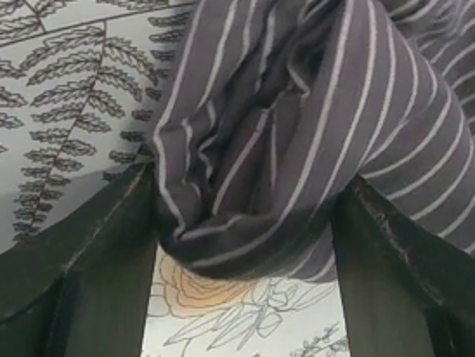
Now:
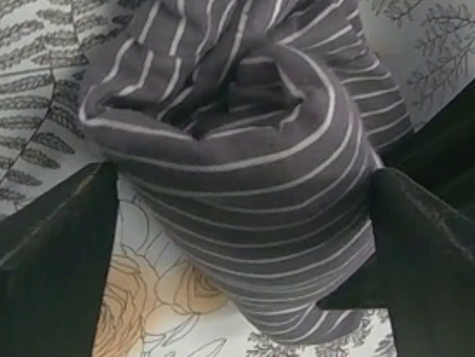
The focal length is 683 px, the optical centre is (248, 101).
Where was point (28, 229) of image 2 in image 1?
on the gripper
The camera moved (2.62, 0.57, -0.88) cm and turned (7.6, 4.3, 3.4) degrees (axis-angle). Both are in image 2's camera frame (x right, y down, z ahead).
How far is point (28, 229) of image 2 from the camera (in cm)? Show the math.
In image 1: it moves with the camera, so can't triangulate
Depth by eye ≈ 10.4 cm
